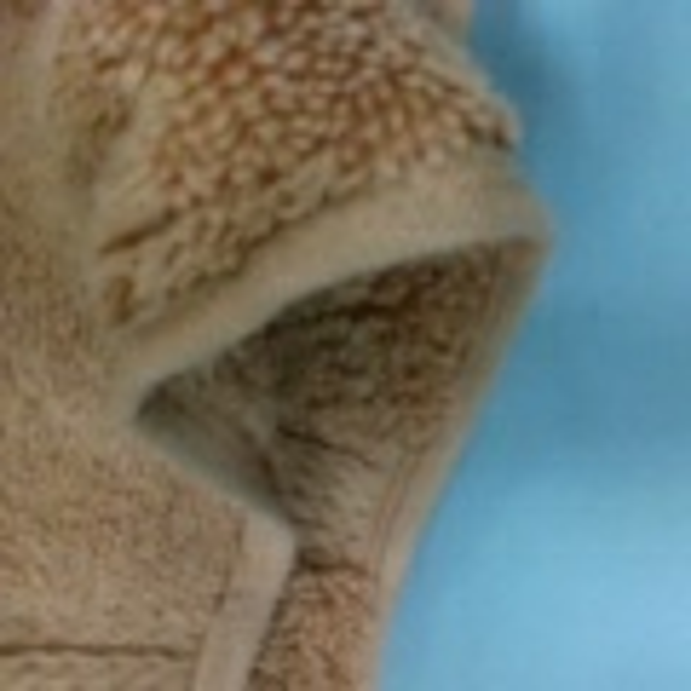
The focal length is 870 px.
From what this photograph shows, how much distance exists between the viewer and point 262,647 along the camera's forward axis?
124 mm

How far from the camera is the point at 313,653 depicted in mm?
125

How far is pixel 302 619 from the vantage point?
0.404ft

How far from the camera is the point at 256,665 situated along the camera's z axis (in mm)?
125

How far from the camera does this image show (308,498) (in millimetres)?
114

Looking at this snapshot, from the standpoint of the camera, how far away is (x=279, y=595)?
0.395ft

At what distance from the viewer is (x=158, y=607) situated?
0.116 metres

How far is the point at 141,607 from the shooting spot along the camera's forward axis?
0.115m

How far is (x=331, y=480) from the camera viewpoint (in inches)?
4.46
